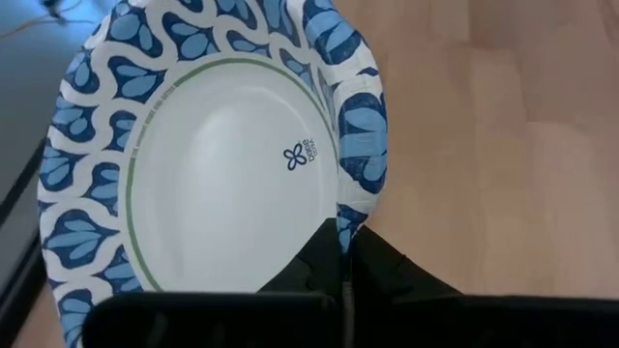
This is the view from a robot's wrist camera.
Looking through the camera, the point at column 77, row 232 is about 5.6 inches away.
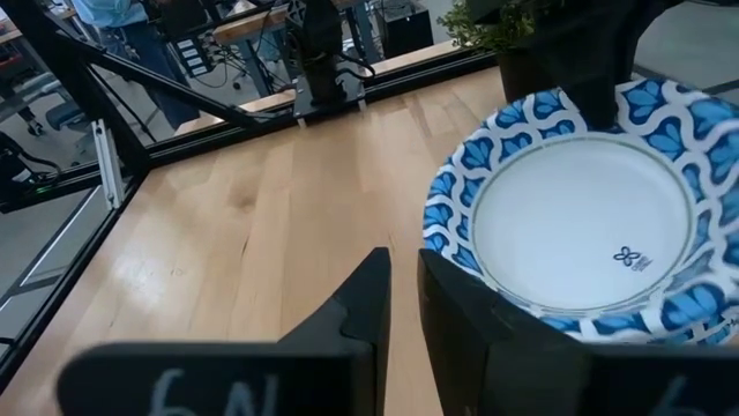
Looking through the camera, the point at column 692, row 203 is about 8.0 inches away.
